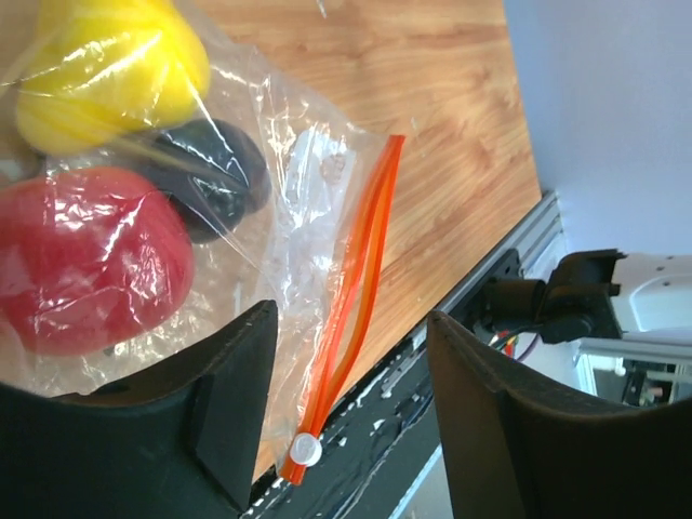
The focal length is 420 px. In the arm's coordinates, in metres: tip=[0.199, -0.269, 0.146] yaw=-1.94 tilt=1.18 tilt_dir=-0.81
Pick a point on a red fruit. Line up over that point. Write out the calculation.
Red fruit: pixel (97, 262)
Going straight down, the gripper lands at: (181, 311)
Offset right in the image ≈ -0.064 m
Offset up in the image ≈ 0.017 m
Image right, in the arm's axes = (cos(yaw), sin(yaw)) = (cos(-1.94), sin(-1.94)) = (-0.361, -0.933)
Image up, in the arm's axes = (-sin(yaw), cos(yaw)) = (0.933, -0.361)
Move = offset right · image right + offset up · image up = -0.064 · (-0.361, -0.933) + 0.017 · (0.933, -0.361) = (0.039, 0.054) m
Goal = tip + move = (0.199, -0.269) + (0.039, 0.054) = (0.238, -0.215) m
Distance to move = √(0.039² + 0.054²) = 0.067 m
Lined up before the move (within 0.02 m)? 0.067 ≥ 0.02, so no
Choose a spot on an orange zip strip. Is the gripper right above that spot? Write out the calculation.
Orange zip strip: pixel (332, 383)
Going straight down, the gripper lands at: (181, 311)
Offset right in the image ≈ 0.064 m
Offset up in the image ≈ -0.040 m
Image right, in the arm's axes = (cos(yaw), sin(yaw)) = (cos(-1.94), sin(-1.94)) = (-0.361, -0.933)
Image up, in the arm's axes = (-sin(yaw), cos(yaw)) = (0.933, -0.361)
Move = offset right · image right + offset up · image up = 0.064 · (-0.361, -0.933) + (-0.040) · (0.933, -0.361) = (-0.060, -0.045) m
Goal = tip + move = (0.199, -0.269) + (-0.060, -0.045) = (0.139, -0.314) m
Distance to move = √((-0.060)² + (-0.045)²) = 0.075 m
Lined up (within 0.02 m)? 0.075 ≥ 0.02, so no
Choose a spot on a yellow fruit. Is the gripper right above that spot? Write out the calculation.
Yellow fruit: pixel (119, 67)
Going straight down, the gripper lands at: (181, 311)
Offset right in the image ≈ -0.062 m
Offset up in the image ≈ 0.095 m
Image right, in the arm's axes = (cos(yaw), sin(yaw)) = (cos(-1.94), sin(-1.94)) = (-0.361, -0.933)
Image up, in the arm's axes = (-sin(yaw), cos(yaw)) = (0.933, -0.361)
Move = offset right · image right + offset up · image up = -0.062 · (-0.361, -0.933) + 0.095 · (0.933, -0.361) = (0.111, 0.024) m
Goal = tip + move = (0.199, -0.269) + (0.111, 0.024) = (0.310, -0.245) m
Distance to move = √(0.111² + 0.024²) = 0.114 m
Lined up (within 0.02 m)? 0.114 ≥ 0.02, so no
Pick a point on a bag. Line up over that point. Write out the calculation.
Bag: pixel (184, 186)
Going straight down, the gripper lands at: (181, 311)
Offset right in the image ≈ -0.030 m
Offset up in the image ≈ 0.055 m
Image right, in the arm's axes = (cos(yaw), sin(yaw)) = (cos(-1.94), sin(-1.94)) = (-0.361, -0.933)
Image up, in the arm's axes = (-sin(yaw), cos(yaw)) = (0.933, -0.361)
Move = offset right · image right + offset up · image up = -0.030 · (-0.361, -0.933) + 0.055 · (0.933, -0.361) = (0.062, 0.008) m
Goal = tip + move = (0.199, -0.269) + (0.062, 0.008) = (0.261, -0.261) m
Distance to move = √(0.062² + 0.008²) = 0.063 m
Lined up before the move (within 0.02 m)? 0.063 ≥ 0.02, so no
